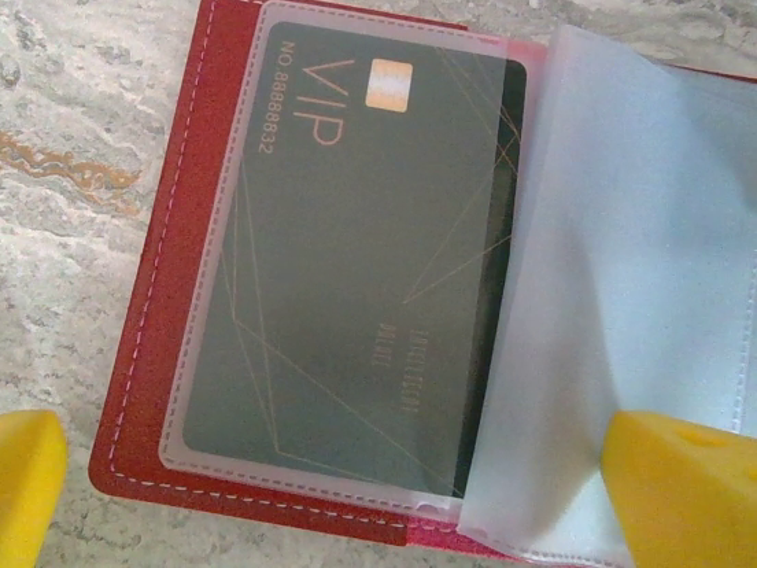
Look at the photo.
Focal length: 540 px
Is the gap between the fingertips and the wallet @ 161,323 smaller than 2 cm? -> nope
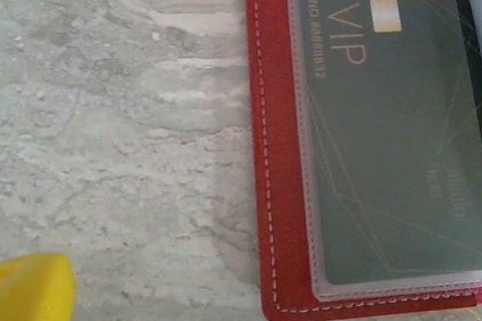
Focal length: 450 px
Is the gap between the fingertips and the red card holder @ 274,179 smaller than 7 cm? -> yep
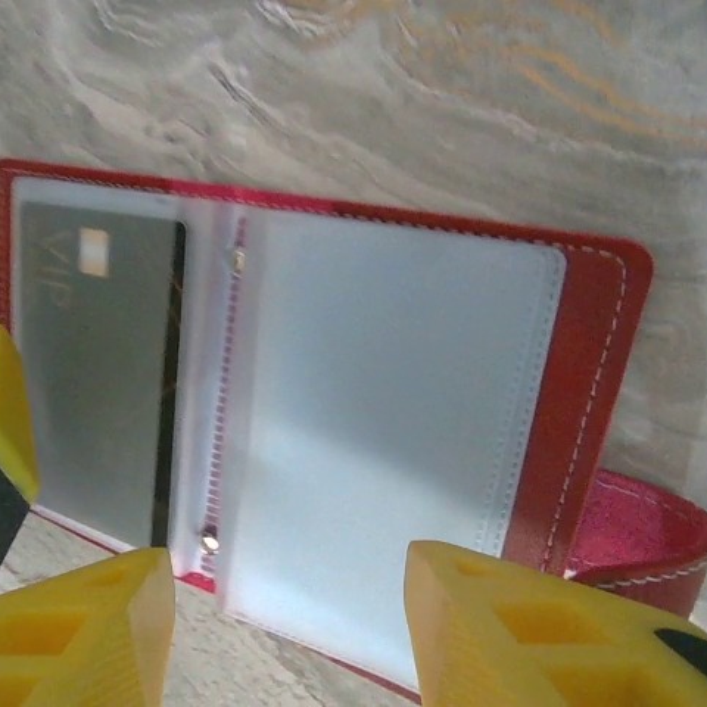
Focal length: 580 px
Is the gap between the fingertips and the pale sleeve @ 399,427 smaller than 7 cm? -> yep
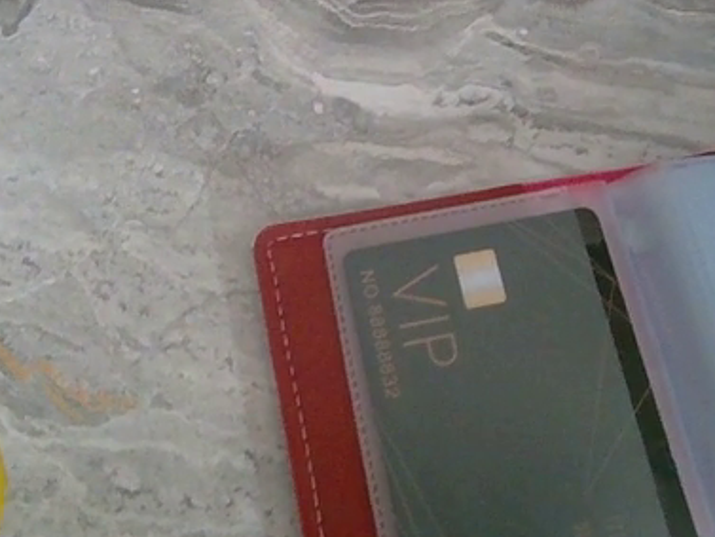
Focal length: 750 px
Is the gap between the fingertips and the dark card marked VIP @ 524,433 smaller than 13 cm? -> yep
